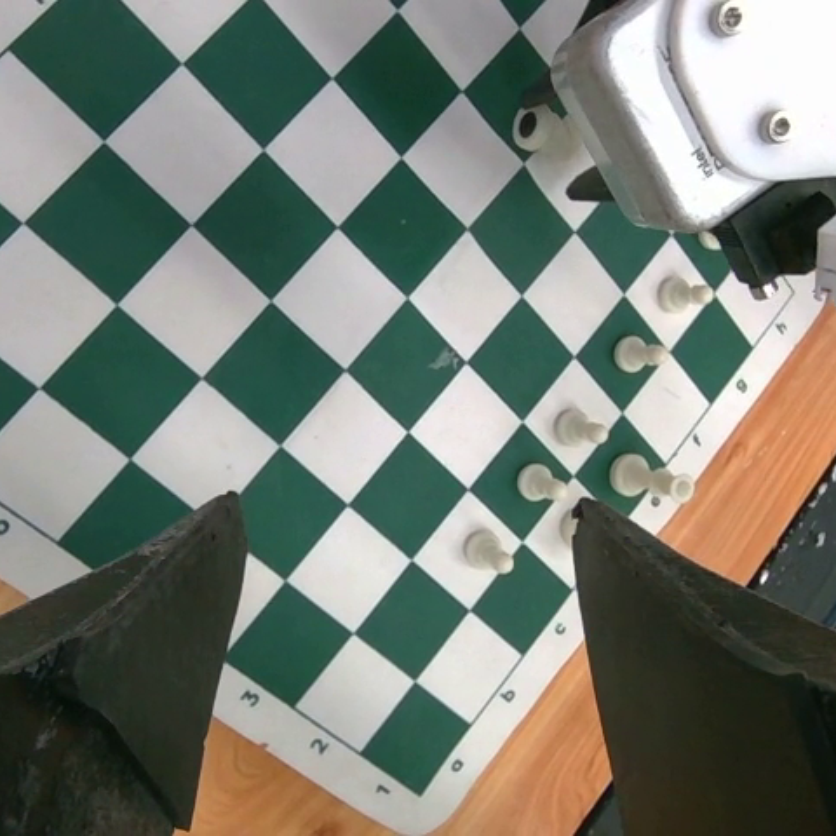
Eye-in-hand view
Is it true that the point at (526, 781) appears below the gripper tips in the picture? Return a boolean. true
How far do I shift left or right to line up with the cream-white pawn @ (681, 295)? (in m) 0.119 right
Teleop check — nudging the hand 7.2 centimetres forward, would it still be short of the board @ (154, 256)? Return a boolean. true
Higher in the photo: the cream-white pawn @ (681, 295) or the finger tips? the cream-white pawn @ (681, 295)
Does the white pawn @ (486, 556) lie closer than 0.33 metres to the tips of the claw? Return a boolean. true
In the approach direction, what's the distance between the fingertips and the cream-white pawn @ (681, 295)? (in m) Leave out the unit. 0.176
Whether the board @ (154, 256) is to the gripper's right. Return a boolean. false
